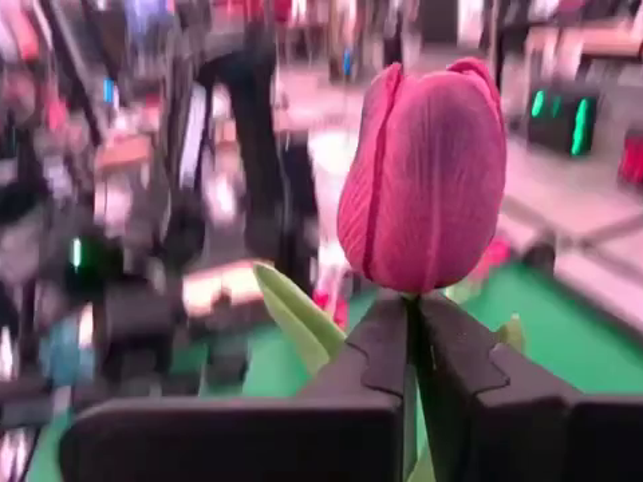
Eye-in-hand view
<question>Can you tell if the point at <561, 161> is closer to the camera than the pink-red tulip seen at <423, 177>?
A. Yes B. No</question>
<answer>B</answer>
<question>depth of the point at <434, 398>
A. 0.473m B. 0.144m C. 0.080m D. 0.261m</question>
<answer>C</answer>
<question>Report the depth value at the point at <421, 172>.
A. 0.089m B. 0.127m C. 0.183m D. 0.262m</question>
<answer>A</answer>
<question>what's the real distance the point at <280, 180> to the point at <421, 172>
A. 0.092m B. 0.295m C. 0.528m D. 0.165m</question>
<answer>C</answer>
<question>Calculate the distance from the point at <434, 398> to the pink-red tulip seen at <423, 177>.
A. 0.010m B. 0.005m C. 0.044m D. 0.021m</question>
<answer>C</answer>
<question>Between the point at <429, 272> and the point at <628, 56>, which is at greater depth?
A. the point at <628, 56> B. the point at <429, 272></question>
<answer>A</answer>
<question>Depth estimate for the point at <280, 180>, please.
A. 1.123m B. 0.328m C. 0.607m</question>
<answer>C</answer>
